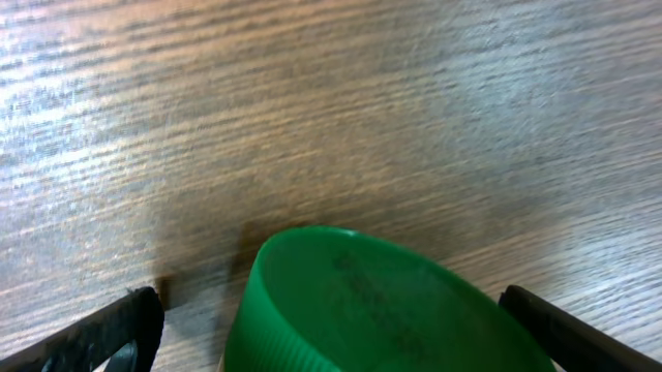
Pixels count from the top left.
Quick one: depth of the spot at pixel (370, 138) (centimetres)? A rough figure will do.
It's about 10 cm away.
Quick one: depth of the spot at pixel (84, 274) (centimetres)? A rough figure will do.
It's about 10 cm away.
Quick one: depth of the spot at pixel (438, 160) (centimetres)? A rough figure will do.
It's about 11 cm away.
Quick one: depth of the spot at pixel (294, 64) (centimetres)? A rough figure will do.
It's about 9 cm away.
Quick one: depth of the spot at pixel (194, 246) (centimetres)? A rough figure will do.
It's about 10 cm away.
